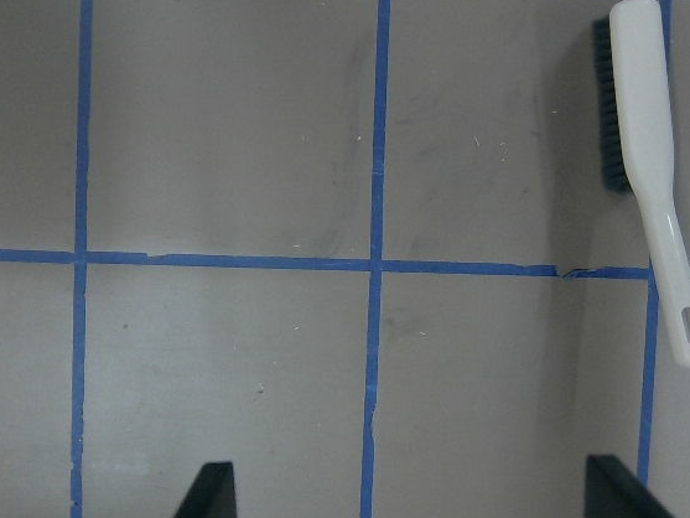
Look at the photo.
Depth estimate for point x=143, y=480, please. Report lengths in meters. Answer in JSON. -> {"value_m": 0.491}
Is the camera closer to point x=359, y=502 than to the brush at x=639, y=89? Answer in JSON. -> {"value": false}
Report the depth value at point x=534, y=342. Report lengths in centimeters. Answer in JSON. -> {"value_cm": 48.6}
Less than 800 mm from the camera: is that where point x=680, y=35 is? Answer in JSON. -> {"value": true}
